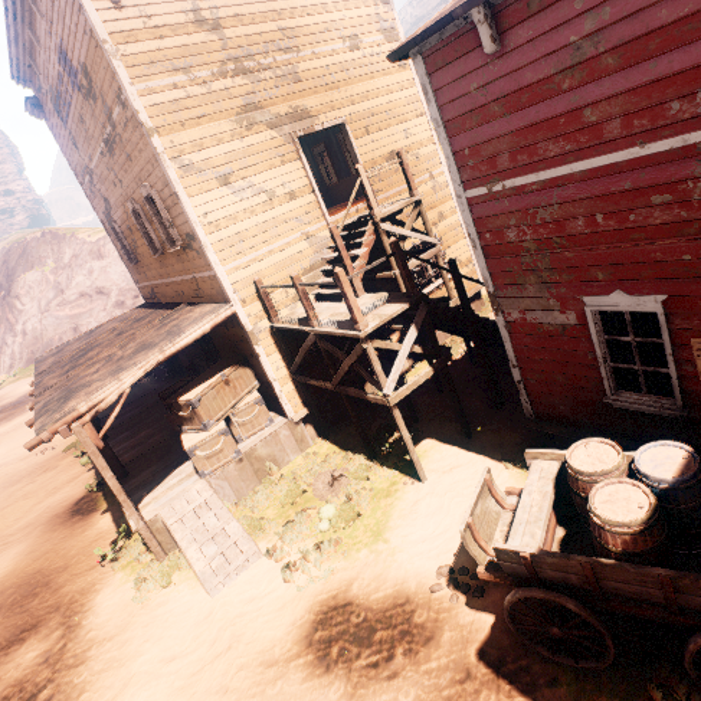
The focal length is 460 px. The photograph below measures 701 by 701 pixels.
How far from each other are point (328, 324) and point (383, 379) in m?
1.67

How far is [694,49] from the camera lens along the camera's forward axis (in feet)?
12.3

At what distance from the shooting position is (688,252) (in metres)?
4.65

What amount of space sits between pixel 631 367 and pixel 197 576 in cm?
831

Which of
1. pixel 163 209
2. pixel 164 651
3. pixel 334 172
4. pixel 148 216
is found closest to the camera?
pixel 164 651

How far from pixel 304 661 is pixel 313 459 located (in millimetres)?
4768

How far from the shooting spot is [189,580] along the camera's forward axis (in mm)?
9530

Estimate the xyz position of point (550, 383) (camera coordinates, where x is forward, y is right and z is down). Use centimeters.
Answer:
(718, 317, 50)

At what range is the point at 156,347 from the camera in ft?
34.2

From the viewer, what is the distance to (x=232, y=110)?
10255 mm

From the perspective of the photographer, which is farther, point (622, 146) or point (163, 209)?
point (163, 209)

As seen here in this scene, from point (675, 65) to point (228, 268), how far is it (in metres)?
8.85

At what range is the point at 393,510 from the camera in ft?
29.2

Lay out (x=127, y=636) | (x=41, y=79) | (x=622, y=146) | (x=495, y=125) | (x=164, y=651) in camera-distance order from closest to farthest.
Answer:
(x=622, y=146), (x=495, y=125), (x=164, y=651), (x=127, y=636), (x=41, y=79)

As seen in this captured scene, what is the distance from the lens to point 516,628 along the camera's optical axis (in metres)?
5.64

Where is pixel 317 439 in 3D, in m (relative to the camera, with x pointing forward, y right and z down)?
(12.25, -0.82, 2.27)

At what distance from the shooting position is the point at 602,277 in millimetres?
5549

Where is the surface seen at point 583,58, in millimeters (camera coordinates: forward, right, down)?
(4418, 2423, -3034)

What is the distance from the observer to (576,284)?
589 cm

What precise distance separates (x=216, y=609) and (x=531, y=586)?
5.68 m

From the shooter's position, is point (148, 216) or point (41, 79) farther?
point (41, 79)

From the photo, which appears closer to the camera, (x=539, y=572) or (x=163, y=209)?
(x=539, y=572)

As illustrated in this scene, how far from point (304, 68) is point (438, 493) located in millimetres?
10390
